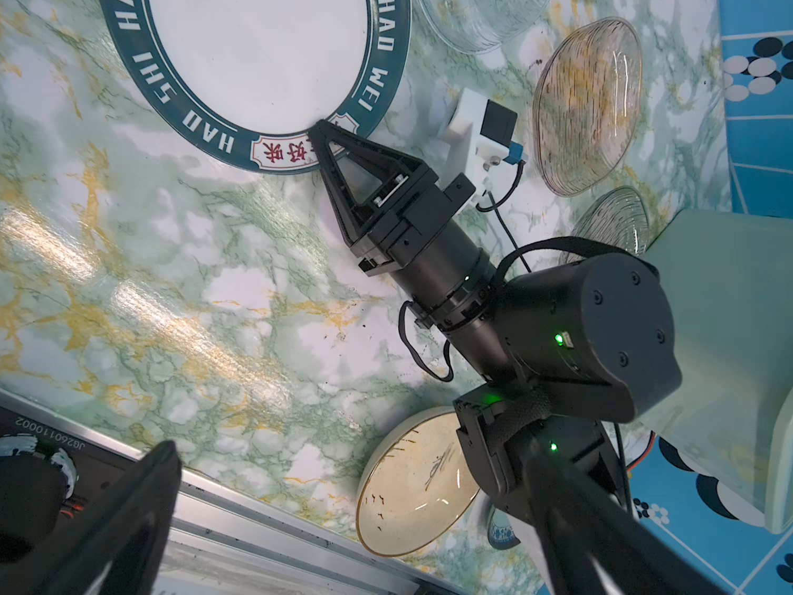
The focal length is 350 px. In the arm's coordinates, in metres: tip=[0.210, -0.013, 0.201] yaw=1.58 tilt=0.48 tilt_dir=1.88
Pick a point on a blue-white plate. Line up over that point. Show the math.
Blue-white plate: at (263, 48)
Spot straight below the gripper: (227, 252)
Error right in the picture ~ 0.035 m
Error up in the picture ~ 0.126 m
Picture right, in the arm's axes = (cos(yaw), sin(yaw)) = (cos(1.58), sin(1.58)) = (-0.009, 1.000)
Picture up, in the arm's axes = (-sin(yaw), cos(yaw)) = (-1.000, -0.009)
Move = error right * picture right + error up * picture up = 0.035 * (-0.009, 1.000) + 0.126 * (-1.000, -0.009) = (-0.126, 0.034) m
Target = tip + move = (0.210, -0.013) + (-0.126, 0.034) = (0.084, 0.021) m
Length of the move = sqrt((-0.126)**2 + 0.034**2) = 0.131 m
Lined up to begin with (within 0.02 m)? 0.131 >= 0.02, so no
